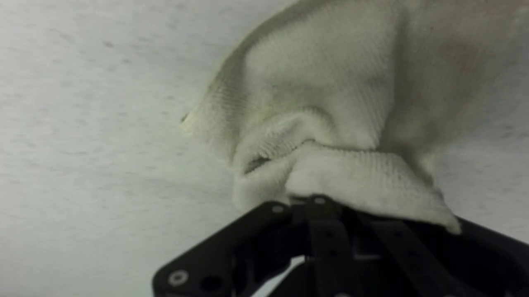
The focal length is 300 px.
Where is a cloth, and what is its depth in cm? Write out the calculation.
Pixel: (348, 91)
Endpoints: (209, 86), (474, 115)
Apparent size = √((474 − 209)² + (115 − 86)²) = 267 px
Actual size ≈ 13.7 cm
Depth = focal length × actual size ÷ apparent size = 300 × 13.7 ÷ 267 = 15.4 cm
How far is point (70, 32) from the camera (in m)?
0.137
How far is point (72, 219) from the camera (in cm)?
22.8
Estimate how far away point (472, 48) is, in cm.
13.7
